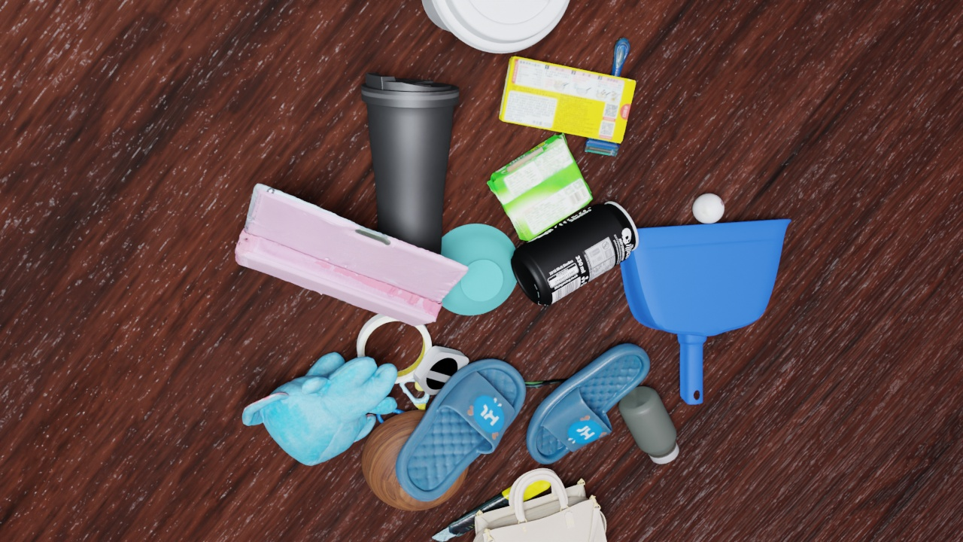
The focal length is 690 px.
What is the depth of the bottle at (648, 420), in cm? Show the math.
Edge pixels: (632, 389), (670, 461)
True span across the line of sight ≈ 11.5 cm
Span in pixels = √((670 − 632)² + (461 − 389)²) = 81 px
Depth = focal length × true span ÷ span in pixels = 690 × 11.5 ÷ 81 = 98.0 cm
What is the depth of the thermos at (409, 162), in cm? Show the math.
Edge pixels: (411, 80), (393, 237)
True span across the line of sight ≈ 17.9 cm
Span in pixels = √((411 − 393)² + (237 − 80)²) = 158 px
Depth = focal length × true span ÷ span in pixels = 690 × 17.9 ÷ 158 = 78.2 cm
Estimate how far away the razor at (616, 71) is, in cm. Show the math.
Edge pixels: (628, 40), (595, 154)
True span across the line of sight ≈ 14.6 cm
Span in pixels = √((628 − 595)² + (154 − 40)²) = 119 px
Depth = focal length × true span ÷ span in pixels = 690 × 14.6 ÷ 119 = 84.7 cm
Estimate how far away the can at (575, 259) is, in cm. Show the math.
Edge pixels: (519, 284), (631, 217)
True span across the line of sight ≈ 16.1 cm
Span in pixels = √((631 − 519)² + (284 − 217)²) = 131 px
Depth = focal length × true span ÷ span in pixels = 690 × 16.1 ÷ 131 = 84.8 cm
